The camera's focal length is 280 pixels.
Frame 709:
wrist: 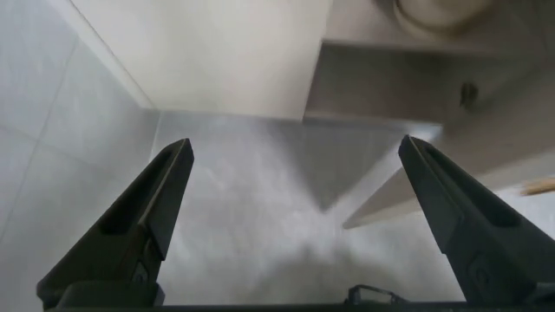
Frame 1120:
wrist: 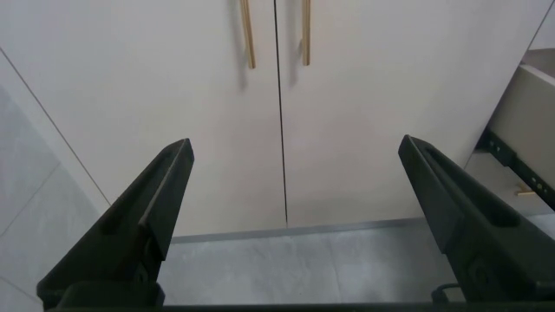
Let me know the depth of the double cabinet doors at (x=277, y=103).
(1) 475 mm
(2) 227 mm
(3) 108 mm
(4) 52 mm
1

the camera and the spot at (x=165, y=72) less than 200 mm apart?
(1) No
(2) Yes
1

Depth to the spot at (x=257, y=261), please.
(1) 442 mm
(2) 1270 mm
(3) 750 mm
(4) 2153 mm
3

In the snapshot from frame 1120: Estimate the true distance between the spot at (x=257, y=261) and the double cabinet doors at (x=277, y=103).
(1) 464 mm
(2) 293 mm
1

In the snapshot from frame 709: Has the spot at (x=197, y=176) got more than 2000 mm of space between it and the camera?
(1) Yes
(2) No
2

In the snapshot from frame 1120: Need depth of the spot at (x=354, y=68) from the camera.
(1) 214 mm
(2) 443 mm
2

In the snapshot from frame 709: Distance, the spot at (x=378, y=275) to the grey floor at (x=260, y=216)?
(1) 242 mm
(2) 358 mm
2

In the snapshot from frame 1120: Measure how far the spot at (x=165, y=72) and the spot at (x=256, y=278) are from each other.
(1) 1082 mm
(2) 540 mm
2

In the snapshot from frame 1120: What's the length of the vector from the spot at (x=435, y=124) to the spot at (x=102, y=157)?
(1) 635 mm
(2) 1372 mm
1

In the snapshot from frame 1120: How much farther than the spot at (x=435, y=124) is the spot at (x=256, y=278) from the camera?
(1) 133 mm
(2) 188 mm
2

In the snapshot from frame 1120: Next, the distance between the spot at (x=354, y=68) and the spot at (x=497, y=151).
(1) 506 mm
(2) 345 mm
2

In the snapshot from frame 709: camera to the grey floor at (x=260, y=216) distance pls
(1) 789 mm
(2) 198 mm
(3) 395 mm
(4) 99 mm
1

